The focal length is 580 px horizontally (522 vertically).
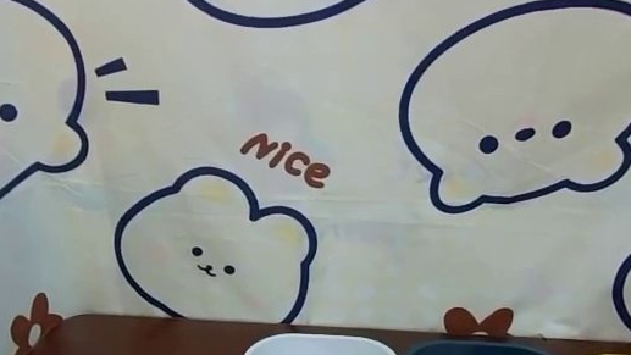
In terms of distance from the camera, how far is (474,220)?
72.0 centimetres

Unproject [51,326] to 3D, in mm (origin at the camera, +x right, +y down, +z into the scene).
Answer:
(-358, 220, 760)

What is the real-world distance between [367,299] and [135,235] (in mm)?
316

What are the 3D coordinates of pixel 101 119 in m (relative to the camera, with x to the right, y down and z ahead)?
(-0.247, -0.072, 0.700)

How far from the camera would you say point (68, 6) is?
2.201ft

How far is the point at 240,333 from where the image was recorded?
2.577 ft

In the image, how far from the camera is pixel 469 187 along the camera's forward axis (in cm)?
71.2

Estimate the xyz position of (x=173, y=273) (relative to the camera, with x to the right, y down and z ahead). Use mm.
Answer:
(-188, 139, 760)

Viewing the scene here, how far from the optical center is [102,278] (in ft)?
2.53

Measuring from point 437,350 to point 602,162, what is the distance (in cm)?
30.4

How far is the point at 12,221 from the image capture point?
682 millimetres

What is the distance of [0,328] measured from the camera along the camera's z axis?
657mm

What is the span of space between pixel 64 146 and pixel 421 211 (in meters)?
0.44

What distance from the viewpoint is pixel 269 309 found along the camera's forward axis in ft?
2.48

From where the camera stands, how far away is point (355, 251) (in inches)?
29.11
